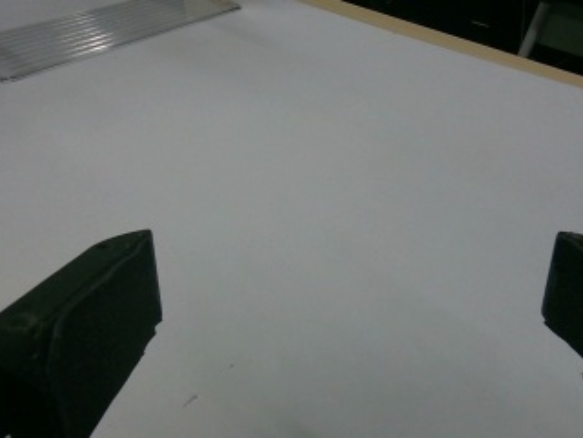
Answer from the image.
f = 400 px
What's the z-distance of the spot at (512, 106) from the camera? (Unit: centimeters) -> 30.5
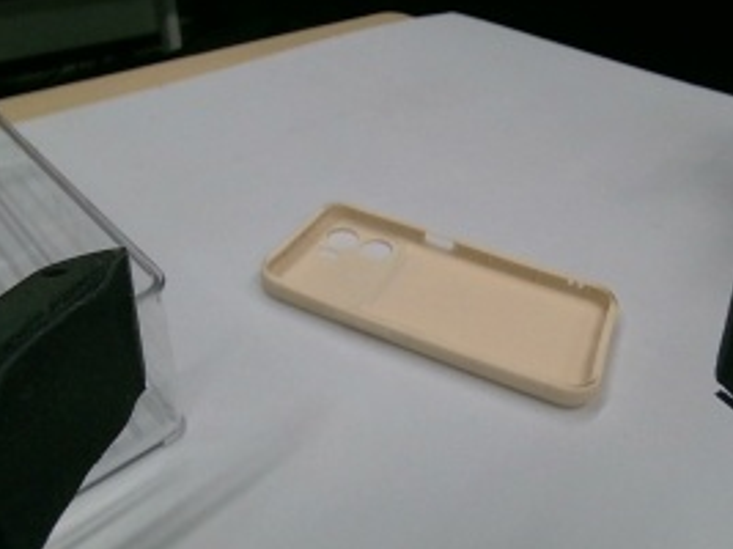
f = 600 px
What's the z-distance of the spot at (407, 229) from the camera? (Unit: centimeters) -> 33.7
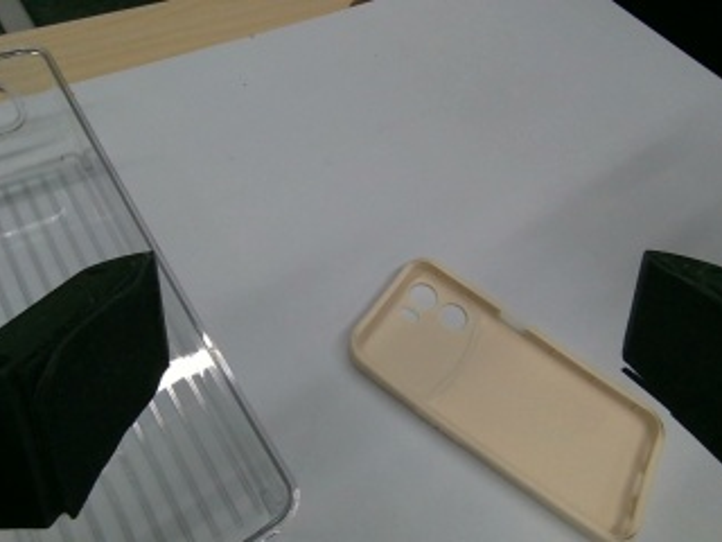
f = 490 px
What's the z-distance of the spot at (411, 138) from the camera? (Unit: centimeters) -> 36.3
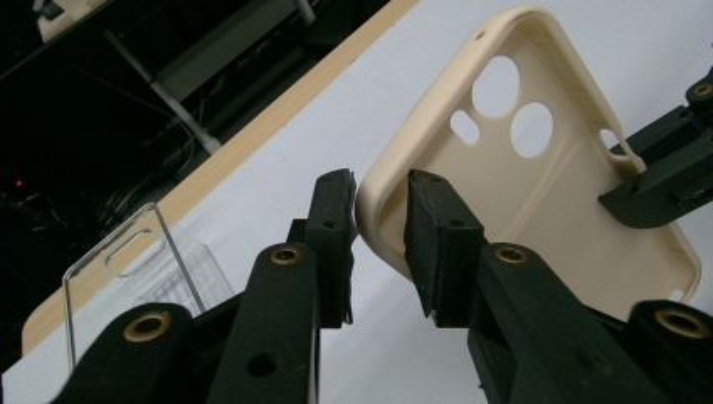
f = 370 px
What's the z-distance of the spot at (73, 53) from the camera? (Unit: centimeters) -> 84.6
